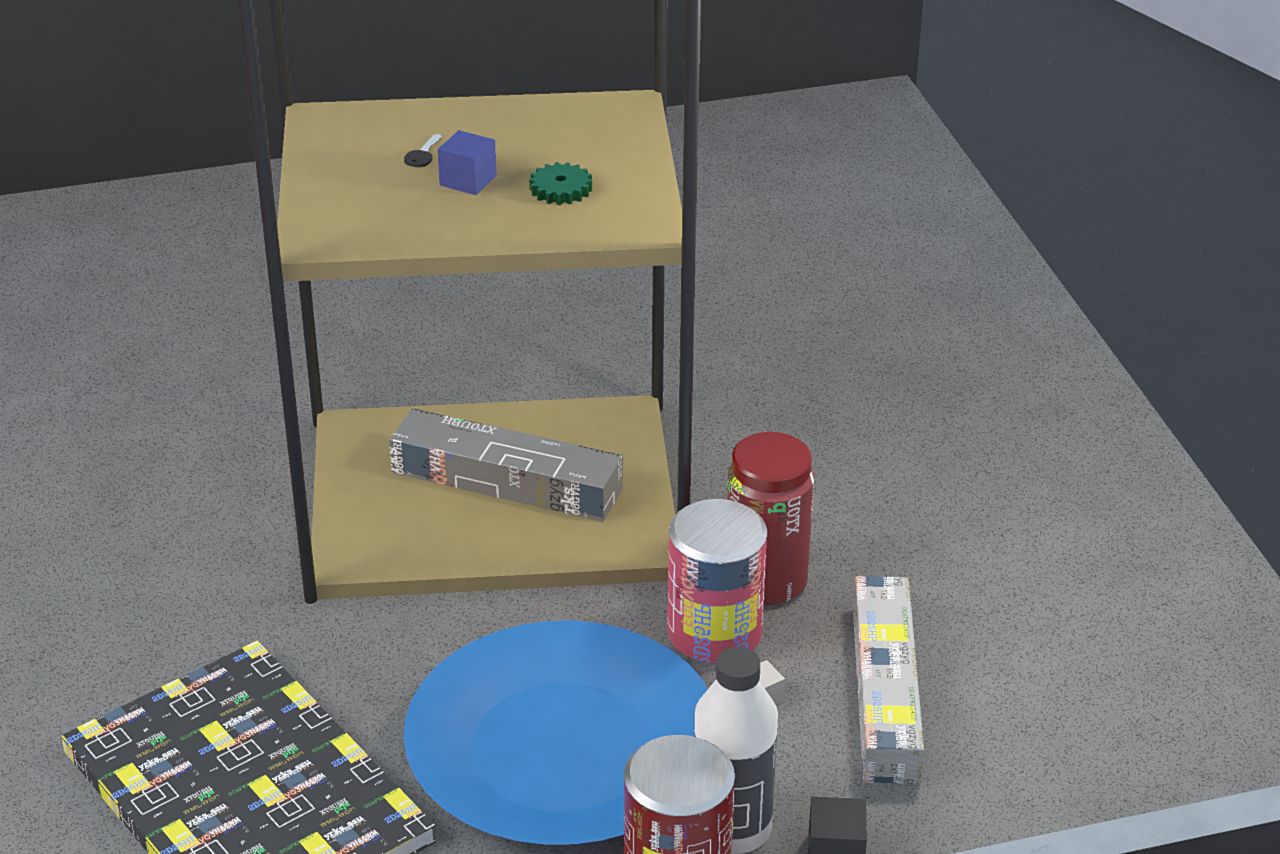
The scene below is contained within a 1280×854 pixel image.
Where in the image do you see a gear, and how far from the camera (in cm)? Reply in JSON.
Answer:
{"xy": [560, 183], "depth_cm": 173.7}

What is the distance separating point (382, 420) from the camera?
2.02 meters

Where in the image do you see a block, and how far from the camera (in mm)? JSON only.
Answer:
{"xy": [467, 162], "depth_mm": 1726}

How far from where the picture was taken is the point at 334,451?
6.521 feet

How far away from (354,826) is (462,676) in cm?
16.7

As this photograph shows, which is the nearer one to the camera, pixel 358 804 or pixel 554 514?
pixel 358 804

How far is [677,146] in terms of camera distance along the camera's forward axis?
7.940 feet

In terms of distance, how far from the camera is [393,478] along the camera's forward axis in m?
1.96

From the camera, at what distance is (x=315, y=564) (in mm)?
1871

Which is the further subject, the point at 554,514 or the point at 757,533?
the point at 554,514

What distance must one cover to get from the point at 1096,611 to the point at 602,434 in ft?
1.46

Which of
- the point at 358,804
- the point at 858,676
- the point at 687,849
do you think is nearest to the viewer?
the point at 687,849

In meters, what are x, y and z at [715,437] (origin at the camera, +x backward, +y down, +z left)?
(-2.029, 0.009, -0.066)

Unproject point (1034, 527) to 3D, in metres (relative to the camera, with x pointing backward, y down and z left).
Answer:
(-1.934, 0.083, -0.326)

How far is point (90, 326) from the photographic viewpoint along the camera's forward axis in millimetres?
2159

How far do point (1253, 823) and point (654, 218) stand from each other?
0.77 metres

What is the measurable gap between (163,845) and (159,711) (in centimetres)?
13.5

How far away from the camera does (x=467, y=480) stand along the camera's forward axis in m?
1.94

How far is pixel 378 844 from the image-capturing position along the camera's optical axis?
1.63m
